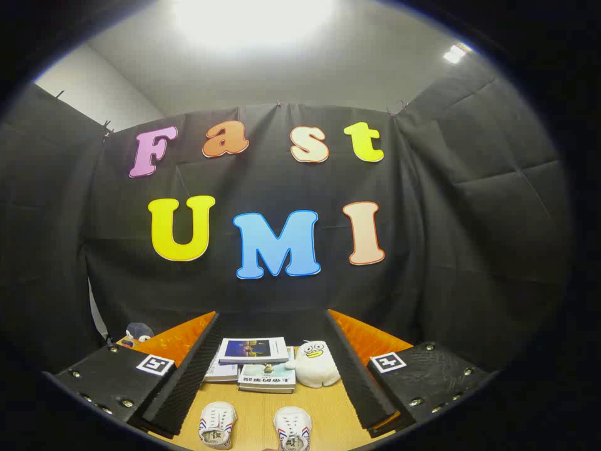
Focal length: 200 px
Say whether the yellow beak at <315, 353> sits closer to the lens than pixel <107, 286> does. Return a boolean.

true

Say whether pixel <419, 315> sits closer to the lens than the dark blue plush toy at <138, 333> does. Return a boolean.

false

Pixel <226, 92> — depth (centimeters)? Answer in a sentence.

Along the camera's viewing axis, pixel <226, 92> is 201.7 cm out.

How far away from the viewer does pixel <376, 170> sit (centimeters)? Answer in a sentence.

The depth of pixel <376, 170> is 98.0 cm.

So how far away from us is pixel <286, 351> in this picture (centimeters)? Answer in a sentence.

Pixel <286, 351> sits 57.8 cm from the camera.

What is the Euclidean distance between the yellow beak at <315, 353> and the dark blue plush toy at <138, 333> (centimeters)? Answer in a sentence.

Going straight from the yellow beak at <315, 353> to the dark blue plush toy at <138, 333> covers 58.2 cm.

